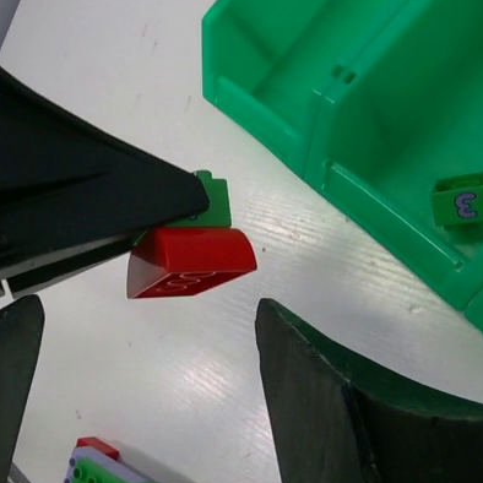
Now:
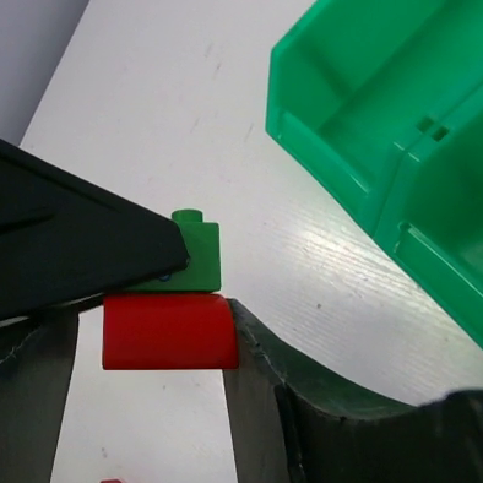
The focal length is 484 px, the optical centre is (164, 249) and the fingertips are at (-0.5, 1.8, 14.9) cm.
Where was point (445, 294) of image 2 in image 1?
[369, 219]
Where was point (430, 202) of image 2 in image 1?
[348, 141]
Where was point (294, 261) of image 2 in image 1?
[239, 213]
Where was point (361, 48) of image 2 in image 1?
[281, 15]
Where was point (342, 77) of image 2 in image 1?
[268, 43]
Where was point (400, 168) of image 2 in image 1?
[320, 112]
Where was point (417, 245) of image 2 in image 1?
[341, 180]
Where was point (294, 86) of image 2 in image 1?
[226, 51]
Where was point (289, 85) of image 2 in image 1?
[221, 51]
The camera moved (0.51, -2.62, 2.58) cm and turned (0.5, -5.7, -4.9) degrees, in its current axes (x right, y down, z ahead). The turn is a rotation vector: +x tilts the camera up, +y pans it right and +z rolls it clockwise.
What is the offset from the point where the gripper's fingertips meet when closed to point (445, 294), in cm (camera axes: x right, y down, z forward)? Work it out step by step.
Match in image 1: (369, 219)
Lens distortion: small
Corrected for the turn = (369, 219) rotated by (-0.5, 5.7, 4.9) degrees = (430, 242)
Parallax in y = 242 − 294 = -52 px
Pixels from centre = 242 − 249 = -7 px
Depth = (focal length × move down − pixels from centre × move ahead) ÷ parallax = (484 × (-2.62) − (-7) × 2.58) ÷ (-52) = (-1268.08 − (-18.06)) ÷ (-52) = -1250.02 ÷ (-52) = 24.0 cm
Right of the camera ≈ 14.1 cm
Down from the camera ≈ 2.3 cm
From the fingertips = (right, down, depth) − fingertips = (14.1, 2.3, 24.0) − (-0.5, 1.8, 14.9) = (14.6, 0.5, 9.1) cm
Between the fingers? no
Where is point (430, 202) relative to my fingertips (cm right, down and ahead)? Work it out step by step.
Match in image 1: (348, 141)
Lens distortion: small
Corrected for the turn = (348, 141) rotated by (-0.5, 5.7, 4.9) degrees = (414, 160)
Parallax in y = 160 − 202 = -42 px
Pixels from centre = 160 − 249 = -89 px
Depth = (focal length × move down − pixels from centre × move ahead) ÷ parallax = (484 × (-2.62) − (-89) × 2.58) ÷ (-42) = (-1268.08 − (-229.62)) ÷ (-42) = -1038.46 ÷ (-42) = 24.7 cm
Right of the camera ≈ 13.7 cm
Down from the camera ≈ -2.4 cm
From the fingertips = (right, down, depth) − fingertips = (13.7, -2.4, 24.7) − (-0.5, 1.8, 14.9) = (14.2, -4.2, 9.8) cm
Between the fingers? no
